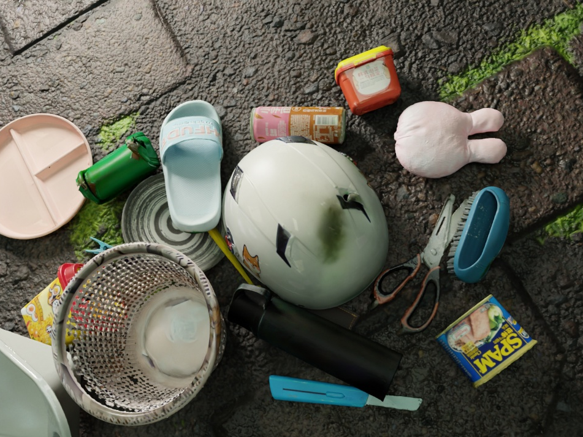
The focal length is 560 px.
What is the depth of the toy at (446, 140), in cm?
84.0
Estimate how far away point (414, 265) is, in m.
0.818
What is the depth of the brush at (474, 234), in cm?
78.5
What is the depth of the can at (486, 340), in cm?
76.4
